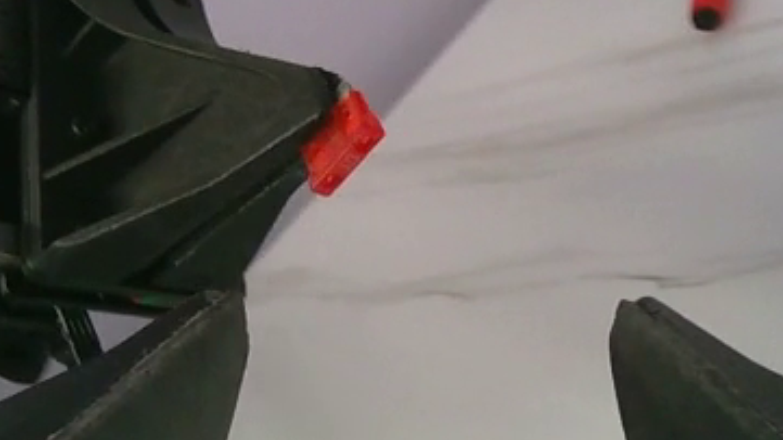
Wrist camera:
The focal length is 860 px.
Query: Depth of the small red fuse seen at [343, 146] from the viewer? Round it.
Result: Around 6 in.
